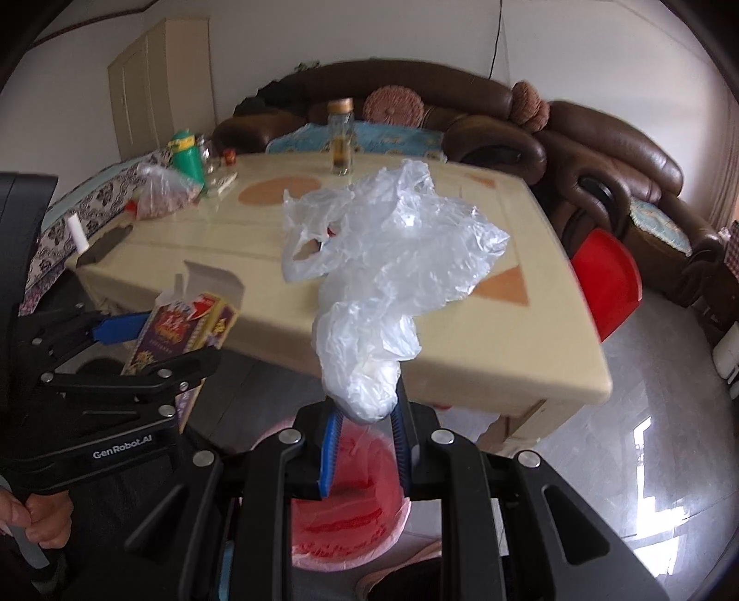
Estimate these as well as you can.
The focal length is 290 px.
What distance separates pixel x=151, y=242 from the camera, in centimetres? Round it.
48
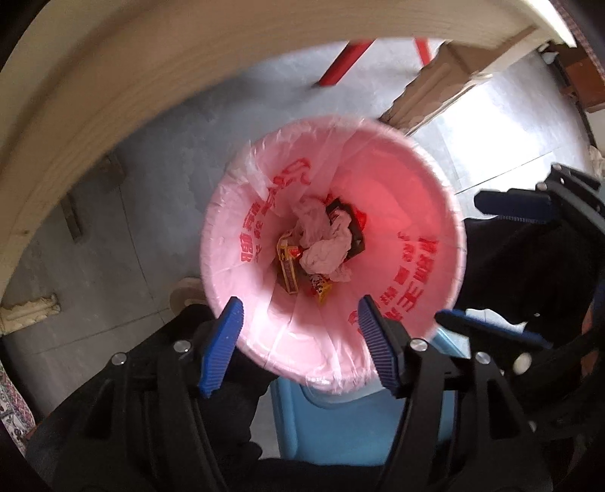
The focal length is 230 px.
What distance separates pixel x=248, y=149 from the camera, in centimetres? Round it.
18
